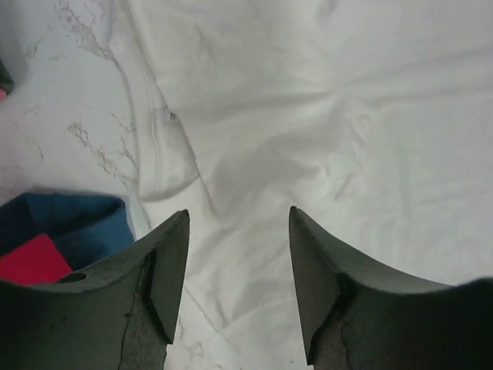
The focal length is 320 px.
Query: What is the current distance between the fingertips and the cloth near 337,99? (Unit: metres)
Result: Distance is 0.205 metres.
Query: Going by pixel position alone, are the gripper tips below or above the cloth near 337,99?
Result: In the image, the gripper tips are below the cloth near 337,99.
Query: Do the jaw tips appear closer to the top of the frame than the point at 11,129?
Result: No.
